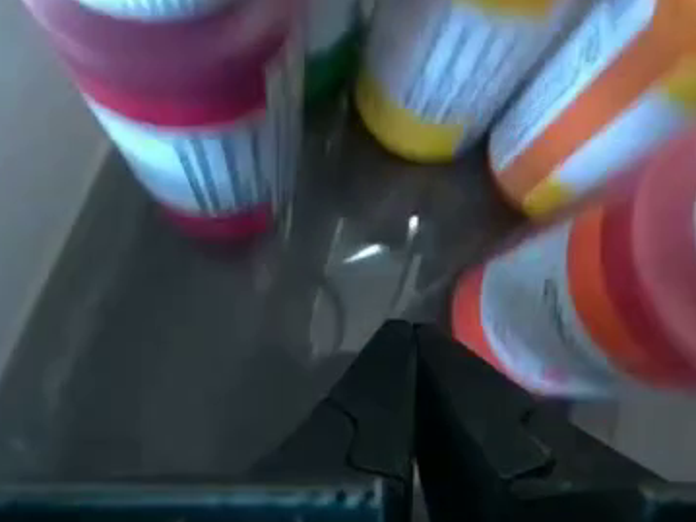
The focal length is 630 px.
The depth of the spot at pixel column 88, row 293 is 137 mm.
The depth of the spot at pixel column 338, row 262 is 144 mm.
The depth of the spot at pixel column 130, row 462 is 131 mm.
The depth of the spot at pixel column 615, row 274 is 74 mm.
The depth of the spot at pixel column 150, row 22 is 68 mm.
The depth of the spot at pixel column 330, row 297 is 143 mm.
